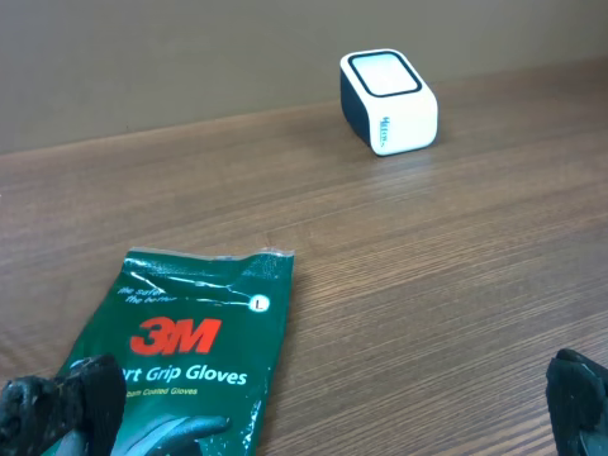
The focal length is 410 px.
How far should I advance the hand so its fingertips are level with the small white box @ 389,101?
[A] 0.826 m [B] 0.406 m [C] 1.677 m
B
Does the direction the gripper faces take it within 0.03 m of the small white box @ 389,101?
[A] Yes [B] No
B
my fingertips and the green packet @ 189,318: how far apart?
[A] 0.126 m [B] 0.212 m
B
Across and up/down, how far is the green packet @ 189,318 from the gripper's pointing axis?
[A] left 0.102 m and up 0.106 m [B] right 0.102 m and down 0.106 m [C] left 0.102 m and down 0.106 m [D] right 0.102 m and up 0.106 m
C
